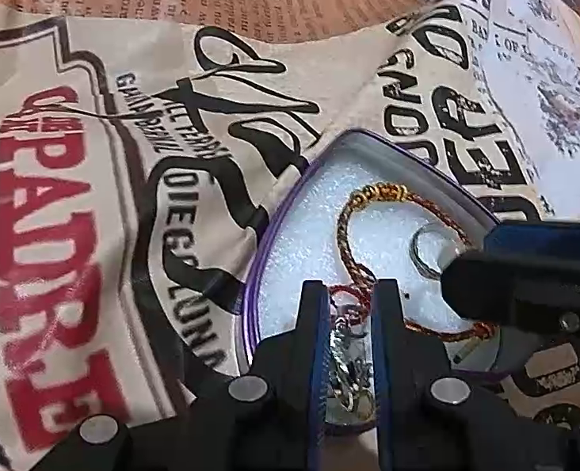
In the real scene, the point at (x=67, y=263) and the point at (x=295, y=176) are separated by 3.6 inches, point to point.
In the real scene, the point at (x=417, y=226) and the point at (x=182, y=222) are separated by 3.3 inches, point to point.
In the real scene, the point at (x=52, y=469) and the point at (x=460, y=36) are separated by 10.9 inches, point to point.
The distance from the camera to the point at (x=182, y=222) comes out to 6.7 inches.
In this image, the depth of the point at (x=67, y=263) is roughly 5.7 inches.
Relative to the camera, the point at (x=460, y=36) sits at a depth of 9.9 inches.
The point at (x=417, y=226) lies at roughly 6.6 inches from the camera.
